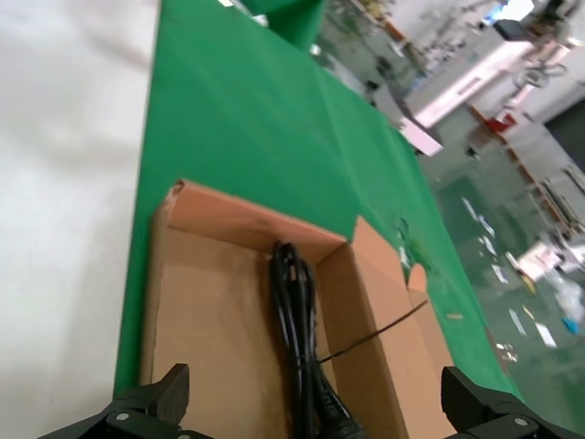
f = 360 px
how far between the spot at [516, 370] and the spot at [82, 31]
Measure in inches.
=> 115.8 inches
camera to the spot at [456, 85] distance pls
Measure in inches.
=> 106.1 inches
From this vantage point, how far off is the spot at [231, 104]? Measure in inches.
=> 17.3 inches
closer one? the spot at [516, 370] / the spot at [82, 31]
=> The spot at [82, 31]
Depth of the spot at [17, 295] from the viewer? Measure in inches.
=> 7.4 inches
